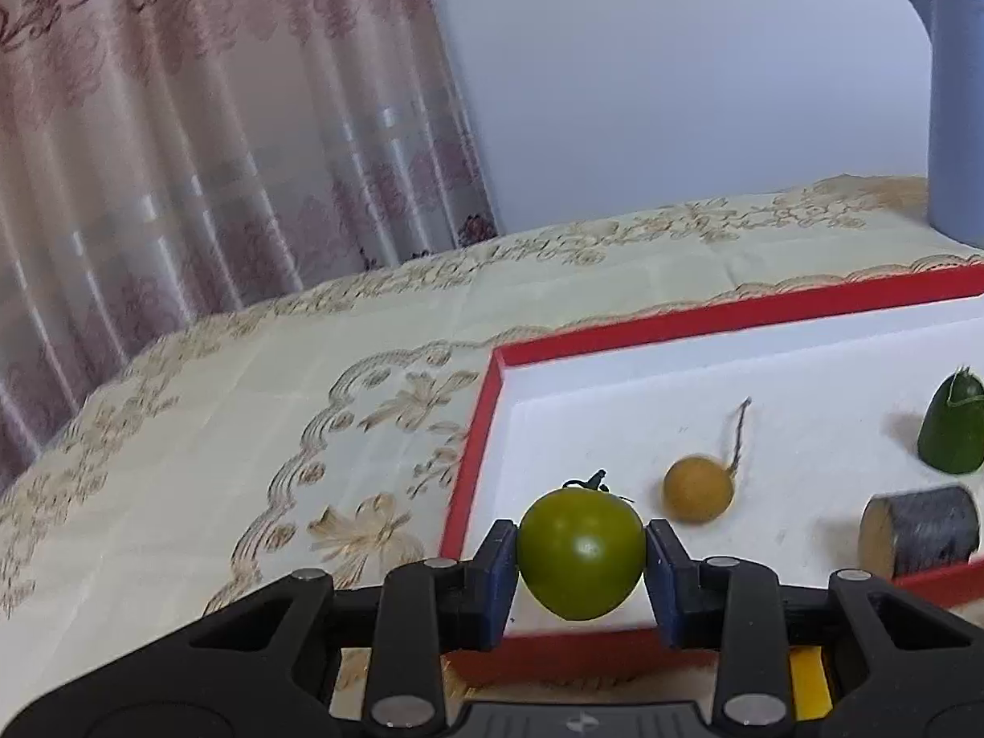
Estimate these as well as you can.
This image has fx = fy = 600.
From the image, the width of the brown round fruit @ (696, 489) is estimated at 1 in.
Comparing how far the brown round fruit @ (696, 489) and the green tomato @ (582, 553) are from the camera, the farther is the brown round fruit.
The red tray @ (747, 318) appears at a camera distance of 12 in.
